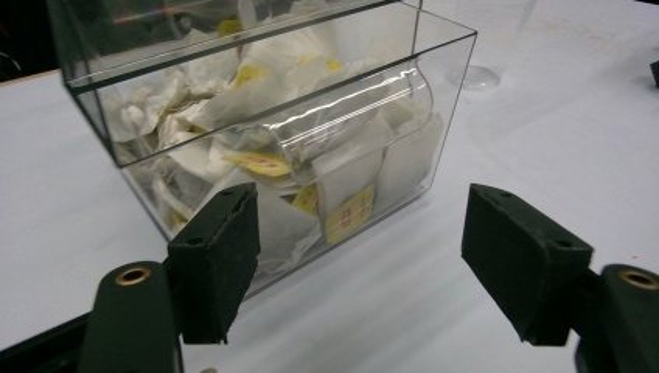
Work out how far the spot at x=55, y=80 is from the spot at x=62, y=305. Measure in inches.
Approx. 11.0 inches.
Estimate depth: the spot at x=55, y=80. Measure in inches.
Approx. 13.6 inches.
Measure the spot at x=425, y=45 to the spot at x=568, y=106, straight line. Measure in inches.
Approx. 7.5 inches.
